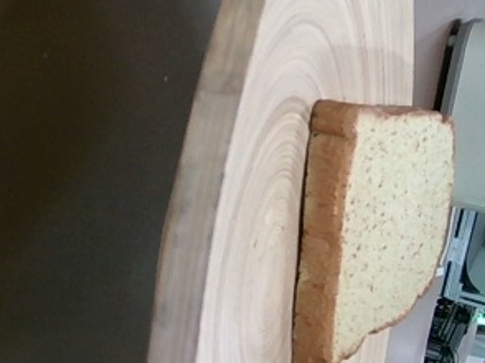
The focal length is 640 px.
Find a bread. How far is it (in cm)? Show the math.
Pixel: (380, 169)
Edge pixels: (365, 336), (385, 108)
Size in the image = √((385 - 365)² + (336 - 108)²) = 229 px
Actual size ≈ 8.4 cm
Distance from the camera = focal length × actual size / size in the image = 640 × 8.4 / 229 = 23.5 cm
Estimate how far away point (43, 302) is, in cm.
22.3
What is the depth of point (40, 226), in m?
0.21
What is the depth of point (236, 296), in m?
0.18
